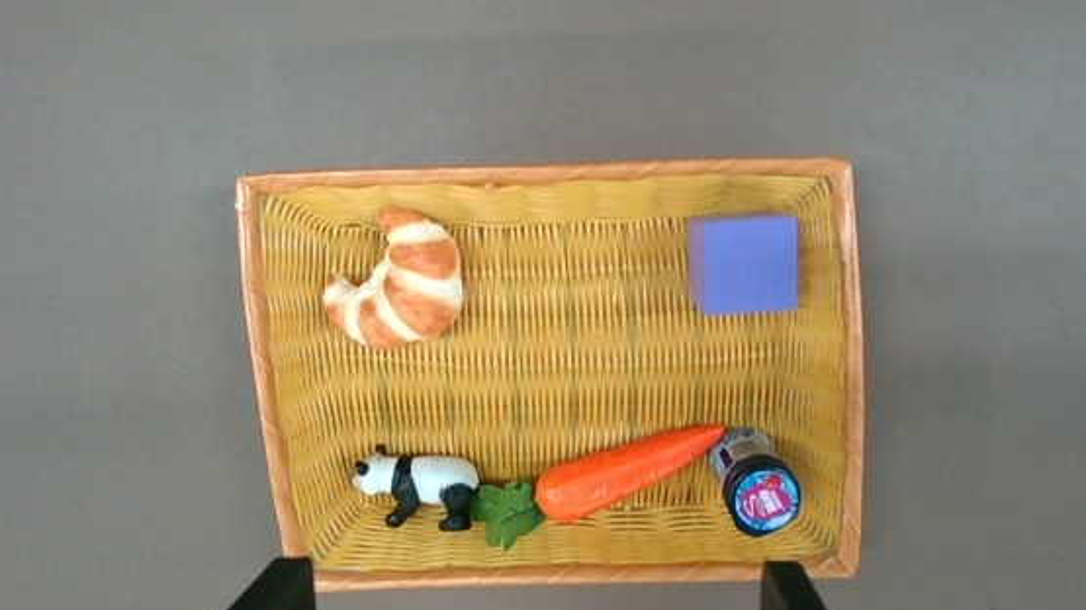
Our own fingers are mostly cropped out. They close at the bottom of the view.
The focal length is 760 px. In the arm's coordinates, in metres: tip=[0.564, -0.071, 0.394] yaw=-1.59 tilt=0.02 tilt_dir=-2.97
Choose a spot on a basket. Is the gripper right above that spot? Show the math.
Basket: at (582, 350)
Going straight down, the gripper lands at: (569, 345)
Offset right in the image ≈ 0.009 m
Offset up in the image ≈ -0.004 m
Image right, in the arm's axes = (cos(yaw), sin(yaw)) = (cos(-1.59), sin(-1.59)) = (-0.019, -1.000)
Image up, in the arm's axes = (-sin(yaw), cos(yaw)) = (1.000, -0.019)
Move = offset right · image right + offset up · image up = 0.009 · (-0.019, -1.000) + (-0.004) · (1.000, -0.019) = (-0.004, -0.009) m
Target = tip + move = (0.564, -0.071) + (-0.004, -0.009) = (0.560, -0.080) m
Distance to move = √((-0.004)² + (-0.009)²) = 0.010 m
Lined up (within 0.02 m)? 0.010 < 0.02, so yes
